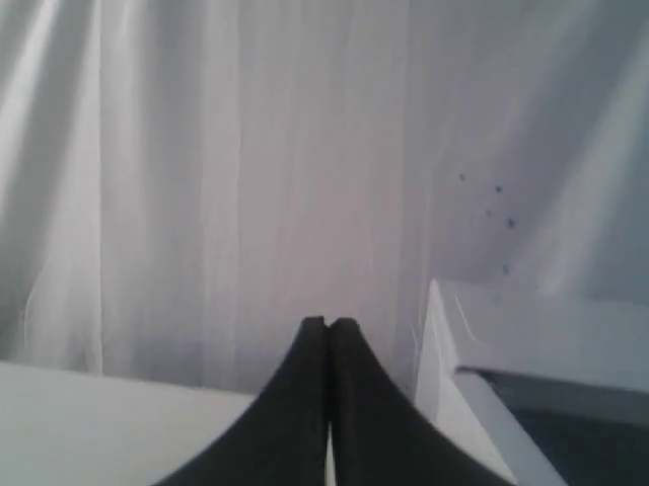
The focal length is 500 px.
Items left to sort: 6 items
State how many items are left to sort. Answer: There are 6 items left to sort.
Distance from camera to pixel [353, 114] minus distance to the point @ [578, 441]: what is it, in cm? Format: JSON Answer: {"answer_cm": 30.8}
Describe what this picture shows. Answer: A dark, pointed gripper is in front of a sheer white curtain, with a pale flat surface on the left, a white boxy structure on the right and a few small dark spots on the pale wall above it.
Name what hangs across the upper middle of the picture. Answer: A sheer white curtain
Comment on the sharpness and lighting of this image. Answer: Blurry and dim, with a cool tint
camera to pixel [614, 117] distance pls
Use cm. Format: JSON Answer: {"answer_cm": 62.7}
